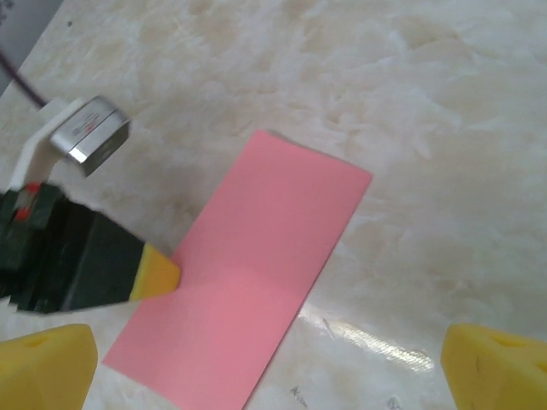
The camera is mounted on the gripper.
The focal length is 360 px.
Prompt: How far is the sheet at (258,258) from my fingertips? Report lengths in cm. Roughly is fine.
Response: 15

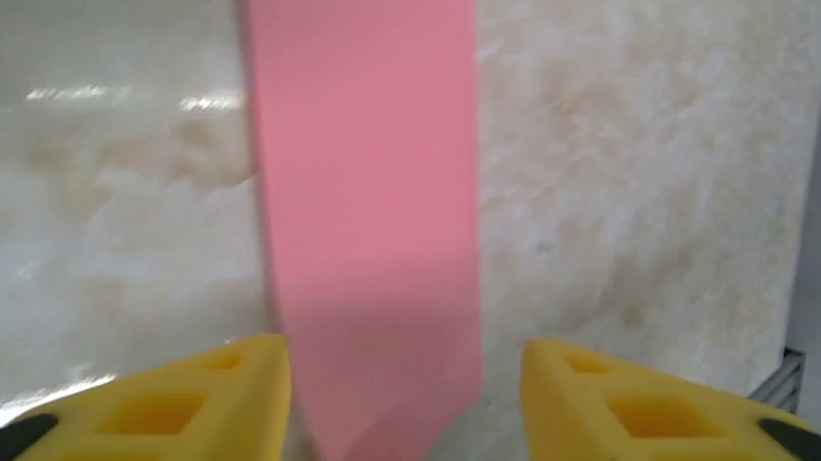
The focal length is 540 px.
Prompt: How far is the sheet at (363,174) from my fingertips? Report lengths in cm. Roughly is fine.
Response: 10

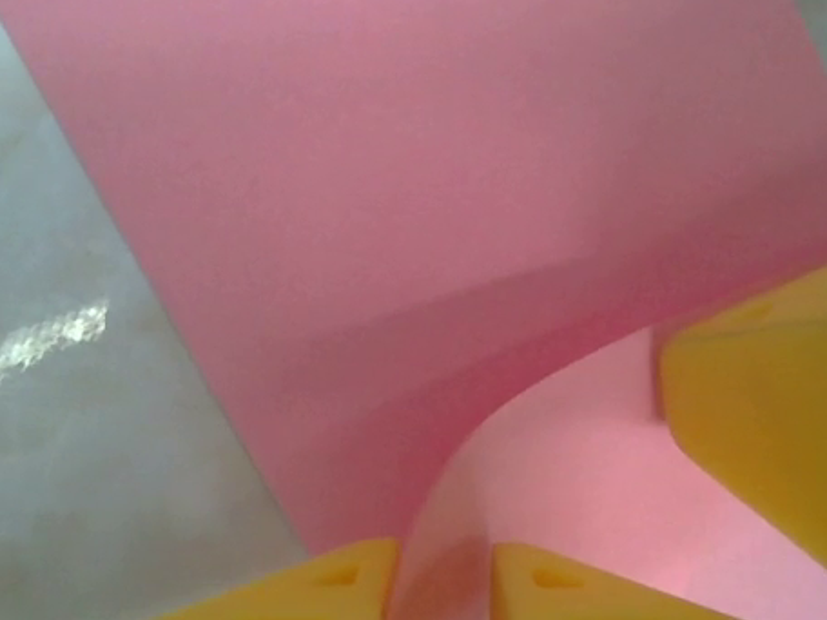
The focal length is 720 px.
Prompt: How far is the paper at (418,147) from my fingertips? Report lengths in cm. Roughly is fine.
Response: 6

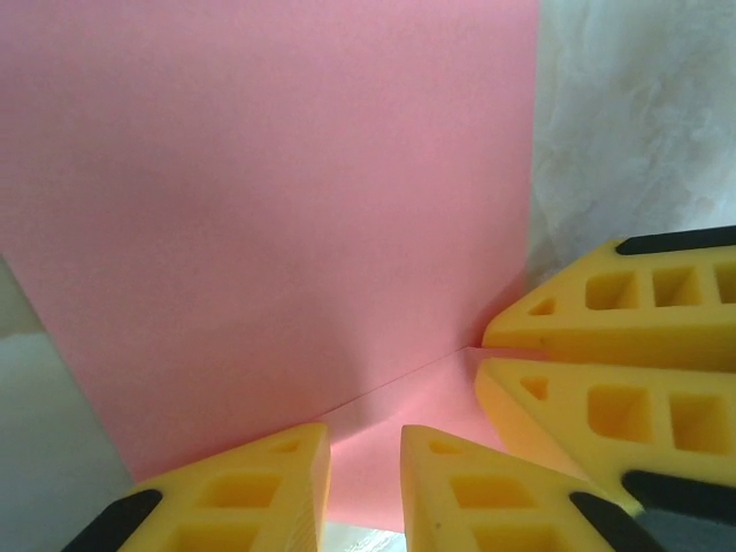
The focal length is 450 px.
Prompt: How far is the paper at (288,196) from my fingertips? Report lengths in cm. Roughly is fine.
Response: 5

